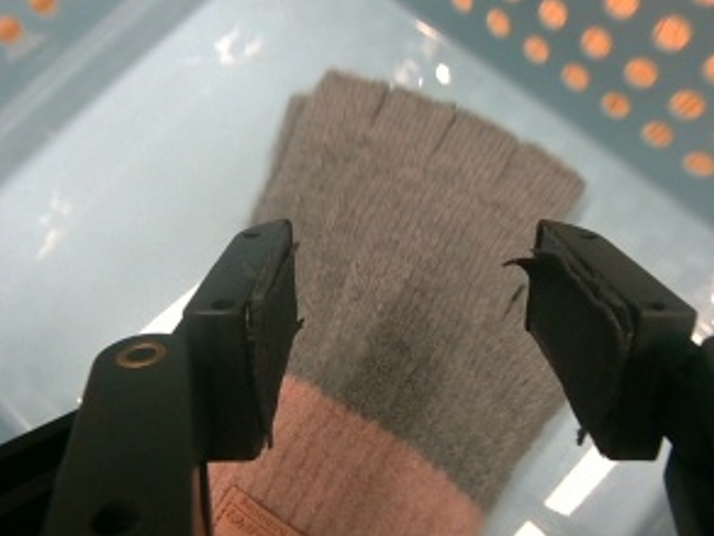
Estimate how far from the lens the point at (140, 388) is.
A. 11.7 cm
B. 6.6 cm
B
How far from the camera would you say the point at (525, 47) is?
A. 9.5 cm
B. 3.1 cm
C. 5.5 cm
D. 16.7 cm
D
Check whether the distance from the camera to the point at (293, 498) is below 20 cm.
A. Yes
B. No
A
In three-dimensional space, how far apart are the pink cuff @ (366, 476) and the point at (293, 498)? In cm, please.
2.3 cm
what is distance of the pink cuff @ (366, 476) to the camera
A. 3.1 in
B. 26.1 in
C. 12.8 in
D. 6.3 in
D
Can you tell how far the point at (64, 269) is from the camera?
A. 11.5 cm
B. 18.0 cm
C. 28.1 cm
B
